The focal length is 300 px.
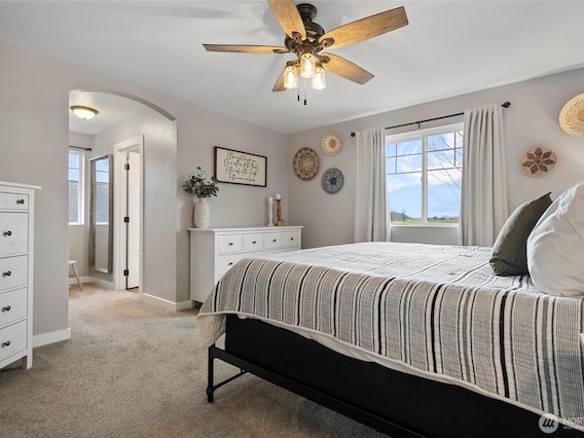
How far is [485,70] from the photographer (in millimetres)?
2707

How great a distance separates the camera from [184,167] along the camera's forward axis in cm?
357

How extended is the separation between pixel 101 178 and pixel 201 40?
351 cm

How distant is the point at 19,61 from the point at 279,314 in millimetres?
2872

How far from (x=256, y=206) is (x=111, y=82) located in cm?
217

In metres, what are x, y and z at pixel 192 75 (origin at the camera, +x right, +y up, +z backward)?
(-0.94, 1.37, -2.94)

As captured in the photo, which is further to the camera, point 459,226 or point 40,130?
point 459,226

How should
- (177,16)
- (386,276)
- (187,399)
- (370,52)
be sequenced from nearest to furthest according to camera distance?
1. (386,276)
2. (187,399)
3. (177,16)
4. (370,52)

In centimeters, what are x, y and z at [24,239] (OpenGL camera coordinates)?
(-176, -13, -208)

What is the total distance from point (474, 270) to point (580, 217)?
0.52m

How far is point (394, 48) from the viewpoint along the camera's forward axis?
94.8 inches

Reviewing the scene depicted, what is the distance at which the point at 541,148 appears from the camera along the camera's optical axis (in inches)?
110

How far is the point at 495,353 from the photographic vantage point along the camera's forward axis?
925mm

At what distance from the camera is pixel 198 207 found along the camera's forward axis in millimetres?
3554

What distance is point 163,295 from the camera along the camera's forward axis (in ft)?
12.0

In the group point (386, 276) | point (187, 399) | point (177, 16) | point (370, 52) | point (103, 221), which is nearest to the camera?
point (386, 276)

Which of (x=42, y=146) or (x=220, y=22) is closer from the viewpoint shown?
(x=220, y=22)

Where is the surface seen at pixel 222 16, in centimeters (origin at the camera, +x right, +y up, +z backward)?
(-46, 135, -206)

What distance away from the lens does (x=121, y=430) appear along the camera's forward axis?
1514 millimetres

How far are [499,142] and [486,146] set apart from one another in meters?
0.11

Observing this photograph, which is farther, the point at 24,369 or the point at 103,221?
the point at 103,221

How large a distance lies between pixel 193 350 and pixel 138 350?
43cm

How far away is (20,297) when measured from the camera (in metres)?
2.06
